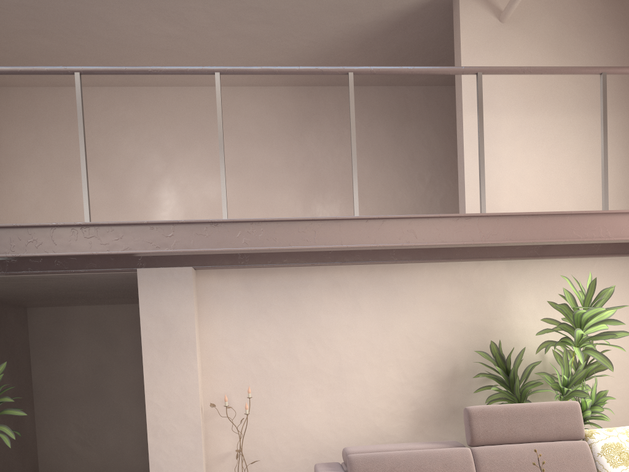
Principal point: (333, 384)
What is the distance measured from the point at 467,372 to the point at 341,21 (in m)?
3.29

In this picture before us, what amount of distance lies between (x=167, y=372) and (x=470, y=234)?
239cm

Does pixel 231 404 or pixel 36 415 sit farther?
pixel 36 415

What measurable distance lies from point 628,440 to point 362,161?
415 cm

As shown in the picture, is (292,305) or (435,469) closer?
(435,469)

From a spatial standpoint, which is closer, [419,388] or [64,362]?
[419,388]

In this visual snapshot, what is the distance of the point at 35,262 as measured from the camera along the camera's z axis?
419 centimetres

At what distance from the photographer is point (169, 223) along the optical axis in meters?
3.58

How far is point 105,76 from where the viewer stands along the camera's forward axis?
5691mm

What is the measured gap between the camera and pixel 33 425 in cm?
654

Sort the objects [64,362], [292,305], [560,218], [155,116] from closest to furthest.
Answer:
1. [560,218]
2. [292,305]
3. [155,116]
4. [64,362]

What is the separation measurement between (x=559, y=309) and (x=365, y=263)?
1498 millimetres

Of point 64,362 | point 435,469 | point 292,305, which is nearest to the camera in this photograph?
point 435,469

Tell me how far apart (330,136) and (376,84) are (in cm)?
76

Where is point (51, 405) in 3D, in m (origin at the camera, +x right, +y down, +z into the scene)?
(-3.34, 0.24, 6.60)

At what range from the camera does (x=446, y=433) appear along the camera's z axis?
4566mm

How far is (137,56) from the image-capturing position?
5.34 metres

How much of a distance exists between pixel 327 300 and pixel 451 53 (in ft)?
10.2

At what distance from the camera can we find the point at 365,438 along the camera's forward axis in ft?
14.8

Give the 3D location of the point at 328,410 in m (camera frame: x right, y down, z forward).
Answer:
(-0.04, 0.21, 4.47)

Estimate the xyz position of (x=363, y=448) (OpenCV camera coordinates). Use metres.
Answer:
(0.20, 0.42, 3.68)

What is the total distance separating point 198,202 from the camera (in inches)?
238

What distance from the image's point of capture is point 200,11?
185 inches
